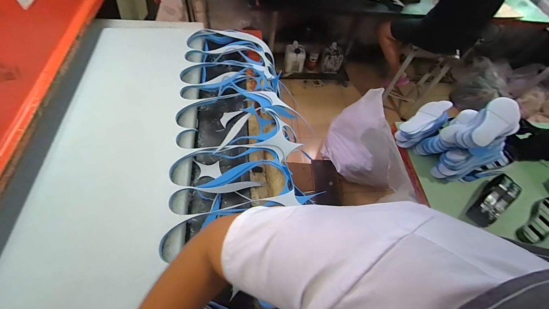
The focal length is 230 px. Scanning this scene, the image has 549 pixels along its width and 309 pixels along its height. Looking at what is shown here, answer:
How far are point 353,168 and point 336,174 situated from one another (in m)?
0.200

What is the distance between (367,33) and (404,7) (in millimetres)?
376

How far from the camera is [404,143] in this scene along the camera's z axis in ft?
3.396

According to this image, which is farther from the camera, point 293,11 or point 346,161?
point 293,11

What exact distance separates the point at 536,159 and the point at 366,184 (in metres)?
0.860

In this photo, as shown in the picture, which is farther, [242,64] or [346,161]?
[346,161]

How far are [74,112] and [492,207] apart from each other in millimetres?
1382

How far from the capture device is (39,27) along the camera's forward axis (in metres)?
0.544

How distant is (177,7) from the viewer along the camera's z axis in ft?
5.994

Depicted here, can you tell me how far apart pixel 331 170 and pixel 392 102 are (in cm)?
118.7

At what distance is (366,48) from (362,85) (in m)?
0.401

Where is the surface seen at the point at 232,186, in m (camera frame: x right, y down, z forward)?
(-0.100, 0.078, 0.558)

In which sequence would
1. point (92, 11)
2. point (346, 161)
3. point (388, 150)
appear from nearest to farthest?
point (92, 11) → point (388, 150) → point (346, 161)

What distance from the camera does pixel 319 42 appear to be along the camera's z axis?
7.310ft

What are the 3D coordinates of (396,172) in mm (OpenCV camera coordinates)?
(742, 109, 1413)

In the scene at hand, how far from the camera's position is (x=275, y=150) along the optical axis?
583 mm

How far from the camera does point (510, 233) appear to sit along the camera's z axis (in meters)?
0.951

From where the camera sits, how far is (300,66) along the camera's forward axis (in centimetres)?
236.1

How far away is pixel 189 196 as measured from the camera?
0.558m

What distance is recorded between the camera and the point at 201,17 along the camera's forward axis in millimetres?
1989

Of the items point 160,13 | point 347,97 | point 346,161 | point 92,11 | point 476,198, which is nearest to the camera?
point 92,11

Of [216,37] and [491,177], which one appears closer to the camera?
[216,37]

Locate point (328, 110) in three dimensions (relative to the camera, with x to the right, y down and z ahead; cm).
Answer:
(54.9, -44.7, 235.0)
